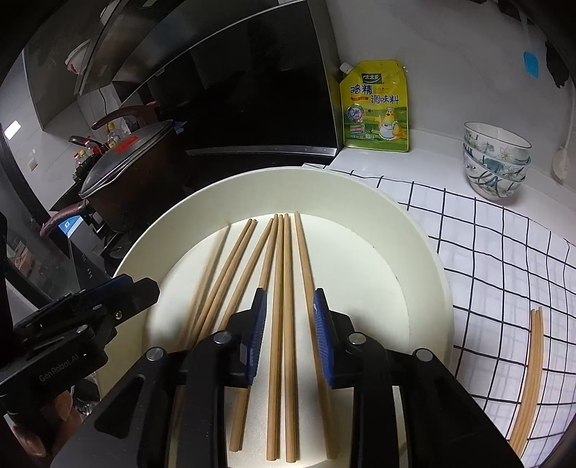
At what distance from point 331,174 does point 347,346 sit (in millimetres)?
159

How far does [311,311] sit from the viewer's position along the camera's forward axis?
173 mm

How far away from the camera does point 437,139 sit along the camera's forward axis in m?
0.304

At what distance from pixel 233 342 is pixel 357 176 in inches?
11.46

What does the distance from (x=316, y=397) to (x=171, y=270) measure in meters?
0.213

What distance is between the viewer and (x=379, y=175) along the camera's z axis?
0.292 m

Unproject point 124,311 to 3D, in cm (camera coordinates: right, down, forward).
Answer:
(-9.9, 4.0, 10.2)

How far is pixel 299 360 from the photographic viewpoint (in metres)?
0.150

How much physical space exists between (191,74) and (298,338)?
0.565 metres

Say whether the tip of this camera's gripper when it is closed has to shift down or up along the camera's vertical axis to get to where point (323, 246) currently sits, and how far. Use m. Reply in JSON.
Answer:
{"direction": "up", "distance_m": 0.036}

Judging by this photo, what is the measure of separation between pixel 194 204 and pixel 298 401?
0.736ft

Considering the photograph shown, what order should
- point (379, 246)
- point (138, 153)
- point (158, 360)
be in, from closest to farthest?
point (158, 360) → point (379, 246) → point (138, 153)

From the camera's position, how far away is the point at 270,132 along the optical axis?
1.373 feet

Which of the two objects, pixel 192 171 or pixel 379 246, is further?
pixel 192 171

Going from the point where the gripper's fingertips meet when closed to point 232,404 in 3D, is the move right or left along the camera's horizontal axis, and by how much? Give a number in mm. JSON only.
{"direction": "left", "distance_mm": 45}

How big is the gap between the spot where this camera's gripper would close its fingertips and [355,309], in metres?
0.067

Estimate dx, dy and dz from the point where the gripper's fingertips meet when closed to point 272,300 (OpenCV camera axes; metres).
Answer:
(-0.016, 0.011, 0.060)

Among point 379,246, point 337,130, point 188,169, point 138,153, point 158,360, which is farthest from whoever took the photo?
point 337,130

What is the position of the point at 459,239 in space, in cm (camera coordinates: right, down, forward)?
(19.8, -0.7, 20.2)

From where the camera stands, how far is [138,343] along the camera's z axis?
180mm

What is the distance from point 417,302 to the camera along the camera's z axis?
0.136 meters

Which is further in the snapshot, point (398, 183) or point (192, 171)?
point (192, 171)

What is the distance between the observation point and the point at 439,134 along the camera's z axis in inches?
11.84

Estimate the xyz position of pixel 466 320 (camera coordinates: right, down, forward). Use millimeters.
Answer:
(166, 70, 149)

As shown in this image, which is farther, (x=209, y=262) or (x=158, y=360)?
(x=209, y=262)

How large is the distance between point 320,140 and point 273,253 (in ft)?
0.875

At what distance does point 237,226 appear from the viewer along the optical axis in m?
0.261
